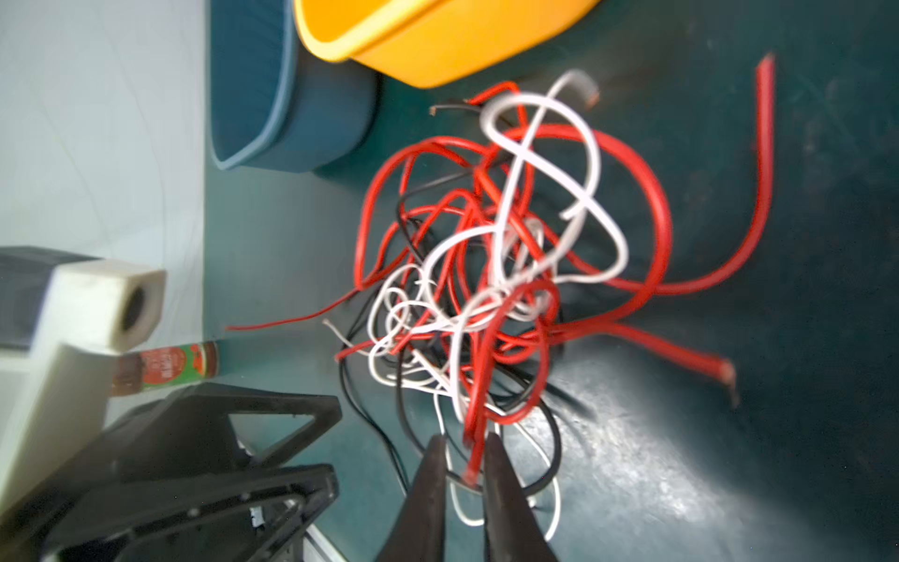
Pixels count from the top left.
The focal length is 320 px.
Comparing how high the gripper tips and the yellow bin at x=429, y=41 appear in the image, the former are lower.
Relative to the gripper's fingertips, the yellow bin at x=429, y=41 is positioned 1.3 centimeters left, 10.9 centimeters up and 10.3 centimeters forward.
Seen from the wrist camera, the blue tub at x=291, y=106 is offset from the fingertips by 9.7 centimeters left.
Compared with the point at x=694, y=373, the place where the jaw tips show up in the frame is lower.
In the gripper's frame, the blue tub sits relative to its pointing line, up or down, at 8.5 centimeters up.
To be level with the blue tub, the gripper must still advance 14.1 centimeters.
